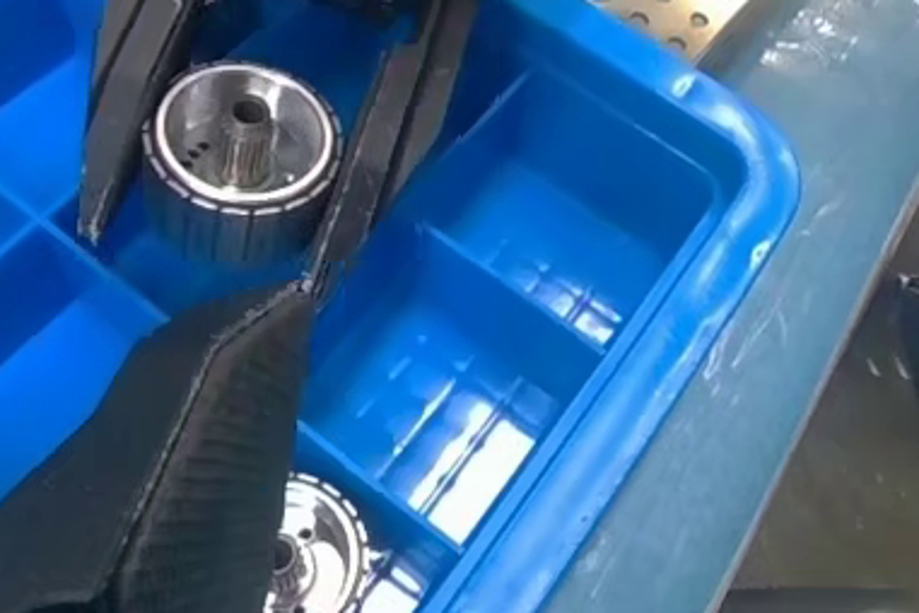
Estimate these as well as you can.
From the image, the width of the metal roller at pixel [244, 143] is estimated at 3.5 centimetres.
